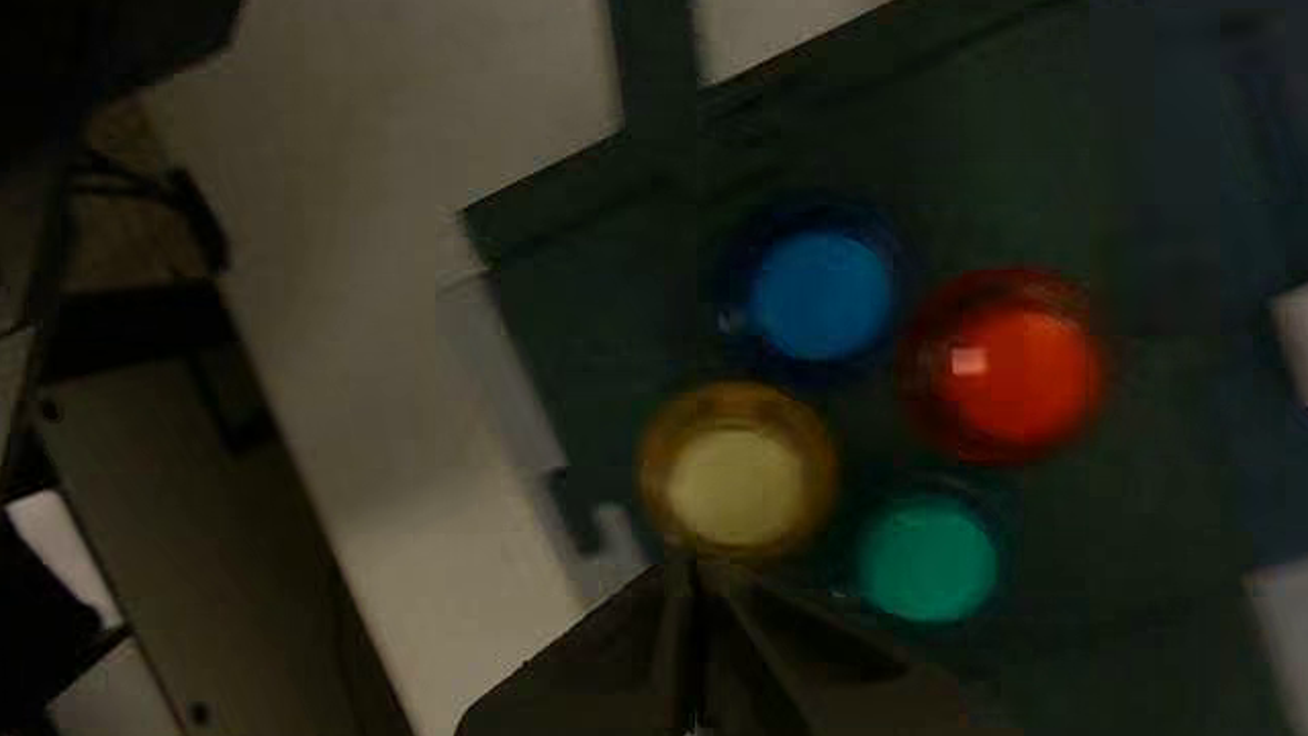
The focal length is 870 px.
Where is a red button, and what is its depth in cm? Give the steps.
Pixel: (1020, 377)
Opposite edges: (971, 273), (1028, 461)
Span in pixels = √((1028 − 971)² + (461 − 273)²) = 196 px
True span ≈ 3.2 cm
Distance from the camera = focal length × true span / span in pixels = 870 × 3.2 / 196 = 14.2 cm
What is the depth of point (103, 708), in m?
0.333
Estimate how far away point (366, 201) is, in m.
0.237
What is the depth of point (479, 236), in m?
0.147
